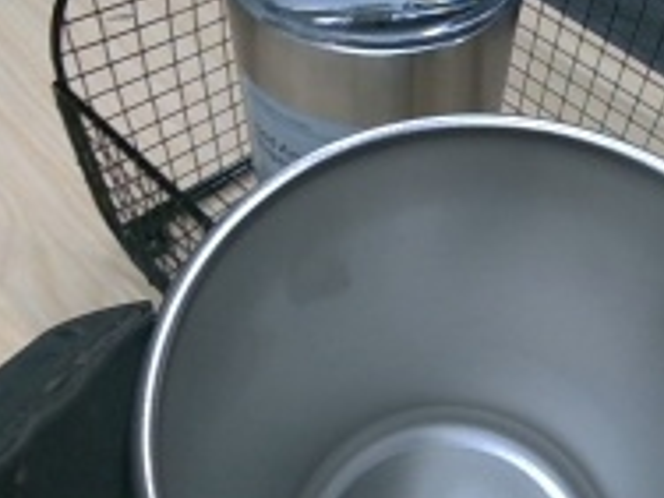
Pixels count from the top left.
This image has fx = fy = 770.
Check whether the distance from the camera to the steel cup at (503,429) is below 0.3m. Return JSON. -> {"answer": true}
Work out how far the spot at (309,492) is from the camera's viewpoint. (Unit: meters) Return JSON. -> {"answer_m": 0.109}
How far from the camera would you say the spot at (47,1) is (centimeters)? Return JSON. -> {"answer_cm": 49.9}
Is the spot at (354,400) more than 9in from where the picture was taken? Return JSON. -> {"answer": false}
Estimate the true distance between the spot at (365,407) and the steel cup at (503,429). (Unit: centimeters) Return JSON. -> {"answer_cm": 2.2}
